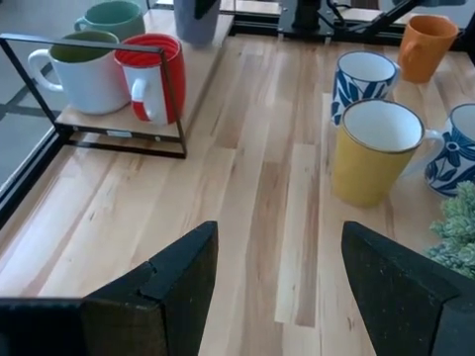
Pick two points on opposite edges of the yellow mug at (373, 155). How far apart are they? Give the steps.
Physical span ≈ 14.0 cm
Edge pixels: (341, 198), (408, 110)
Apparent span = √((408 − 341)² + (198 − 110)²) = 111 px
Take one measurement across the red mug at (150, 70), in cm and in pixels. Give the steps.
Physical span ≈ 12.2 cm
Edge pixels: (145, 34), (158, 124)
Apparent span = √((158 − 145)² + (124 − 34)²) = 91 px
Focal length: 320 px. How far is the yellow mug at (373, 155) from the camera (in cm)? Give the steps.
Depth = focal length × physical span / apparent span = 320 × 14.0 / 111 = 40.4 cm
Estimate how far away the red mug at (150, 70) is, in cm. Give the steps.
Depth = focal length × physical span / apparent span = 320 × 12.2 / 91 = 42.9 cm
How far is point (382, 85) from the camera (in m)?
0.45
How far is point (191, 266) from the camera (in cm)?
7.4
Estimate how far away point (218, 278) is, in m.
0.37
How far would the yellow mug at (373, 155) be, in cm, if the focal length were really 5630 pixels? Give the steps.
Depth = focal length × physical span / apparent span = 5630 × 14.0 / 111 = 710.1 cm
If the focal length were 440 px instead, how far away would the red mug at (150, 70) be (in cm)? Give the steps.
Depth = focal length × physical span / apparent span = 440 × 12.2 / 91 = 59.0 cm
